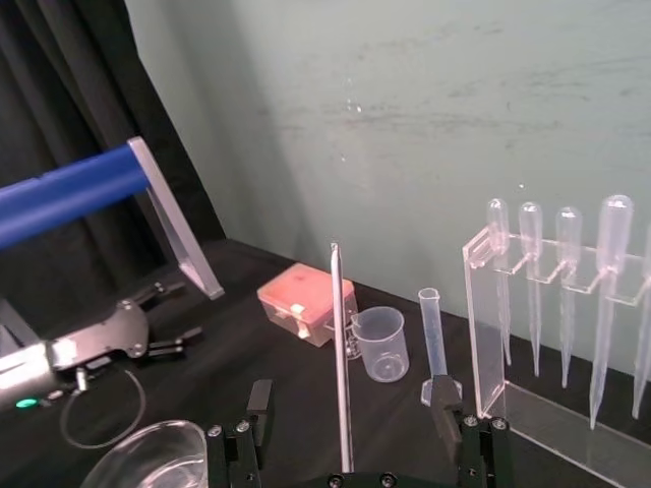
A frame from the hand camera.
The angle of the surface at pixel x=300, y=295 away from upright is 90 deg.
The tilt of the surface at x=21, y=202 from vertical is 17 deg.
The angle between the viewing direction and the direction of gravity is 63 deg.
